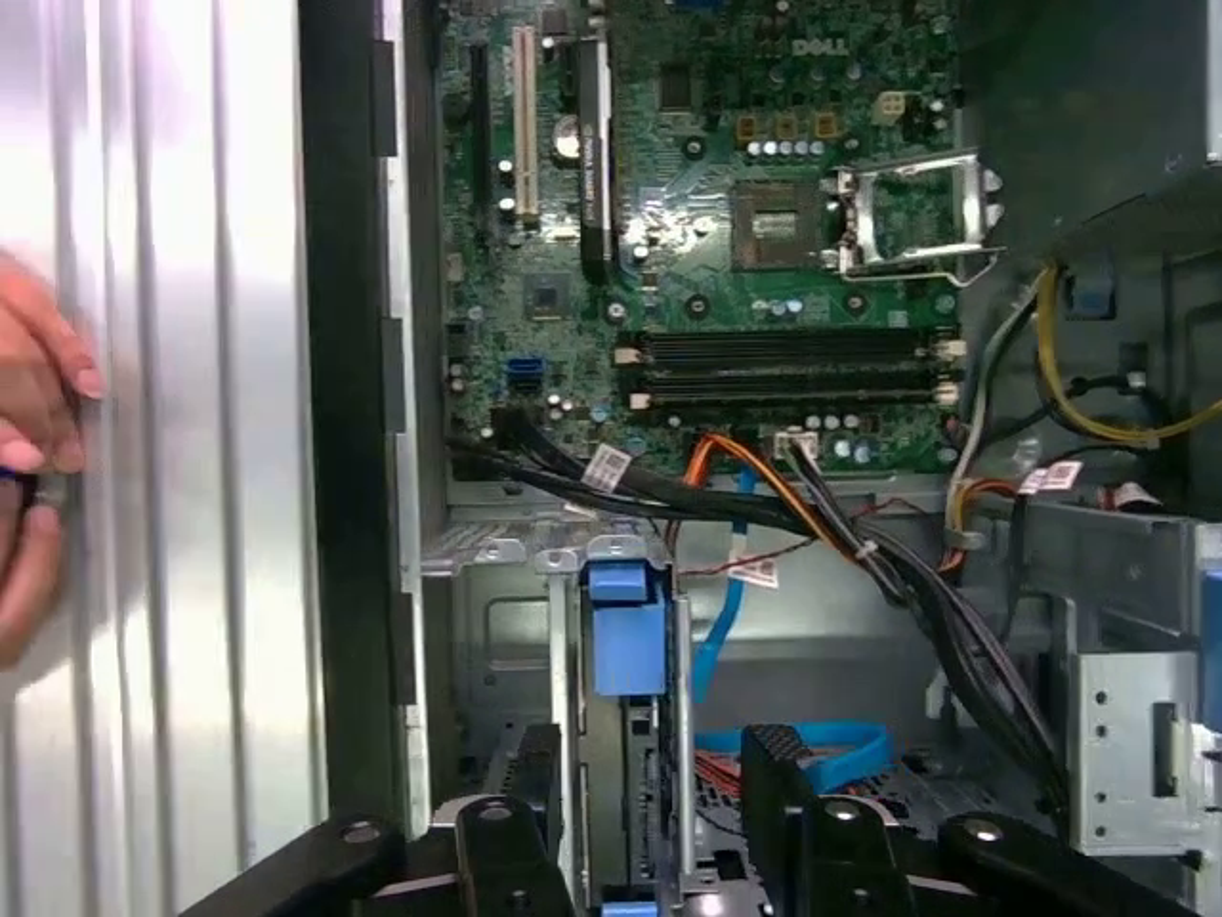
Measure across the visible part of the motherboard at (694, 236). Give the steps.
True size ≈ 23.6 cm
Edge pixels: (445, 236), (946, 236)
Size in pixels = 946 - 445 = 501 px
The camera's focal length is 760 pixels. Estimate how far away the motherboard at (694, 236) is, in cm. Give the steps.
Distance from the camera = focal length * true size / size in pixels = 760 * 23.6 / 501 = 35.8 cm
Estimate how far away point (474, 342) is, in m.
0.358
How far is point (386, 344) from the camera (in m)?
0.208
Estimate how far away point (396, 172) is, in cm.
20.8
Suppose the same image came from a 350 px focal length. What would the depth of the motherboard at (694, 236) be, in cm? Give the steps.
Distance from the camera = focal length * true size / size in pixels = 350 * 23.6 / 501 = 16.5 cm
